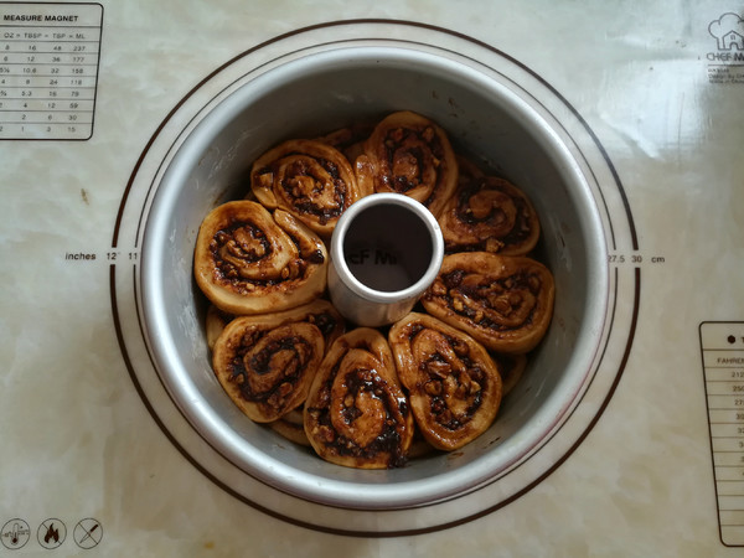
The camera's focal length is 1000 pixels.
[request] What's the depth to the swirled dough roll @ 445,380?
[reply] I'd say 516 mm.
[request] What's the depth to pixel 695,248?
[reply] I'd say 566 mm.
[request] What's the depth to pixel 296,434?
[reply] I'd say 523 mm.
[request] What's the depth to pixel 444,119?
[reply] I'd say 555 mm.
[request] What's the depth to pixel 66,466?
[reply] I'd say 522 mm.
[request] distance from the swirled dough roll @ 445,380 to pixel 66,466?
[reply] Best guess: 204 mm.
